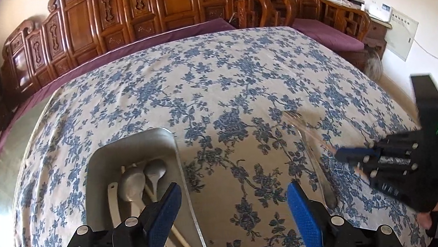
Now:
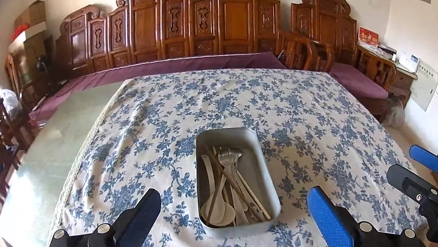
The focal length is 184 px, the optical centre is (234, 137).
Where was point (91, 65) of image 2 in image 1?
[37, 82]
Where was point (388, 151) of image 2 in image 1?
[392, 117]
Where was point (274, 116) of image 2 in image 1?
[217, 93]
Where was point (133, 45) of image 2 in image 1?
[71, 48]
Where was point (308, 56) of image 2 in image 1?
[263, 12]
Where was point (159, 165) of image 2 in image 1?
[70, 206]
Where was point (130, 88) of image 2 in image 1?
[56, 100]
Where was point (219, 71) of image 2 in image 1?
[150, 49]
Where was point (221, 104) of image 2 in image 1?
[144, 93]
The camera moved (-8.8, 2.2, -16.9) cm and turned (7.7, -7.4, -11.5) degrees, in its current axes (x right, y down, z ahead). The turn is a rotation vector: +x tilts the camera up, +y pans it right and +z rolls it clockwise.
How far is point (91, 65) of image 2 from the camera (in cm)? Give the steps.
In image 1: (37, 82)
Lens distortion: too large to triangulate
Estimated depth ~ 116.3 cm
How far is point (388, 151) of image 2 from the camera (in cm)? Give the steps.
In image 1: (392, 117)
Lens distortion: too large to triangulate
Estimated depth ~ 41.8 cm
